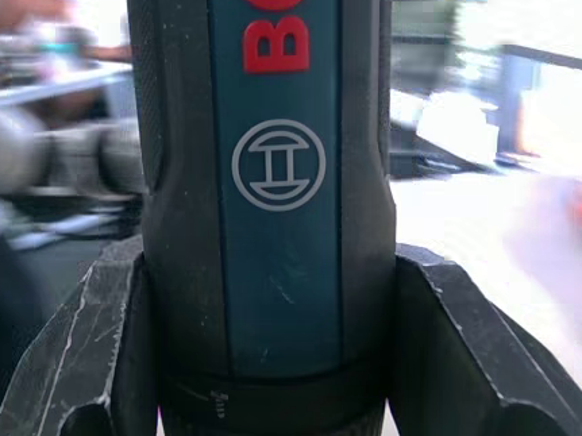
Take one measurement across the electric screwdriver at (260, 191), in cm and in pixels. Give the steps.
Actual size ~ 3.2 cm
Edges: (148, 193), (387, 190)
Size in the image = sqrt((387 - 148)**2 + (193 - 190)**2) = 239 px
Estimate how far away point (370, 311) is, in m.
0.074
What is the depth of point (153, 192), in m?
0.071
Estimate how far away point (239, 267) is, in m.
0.068
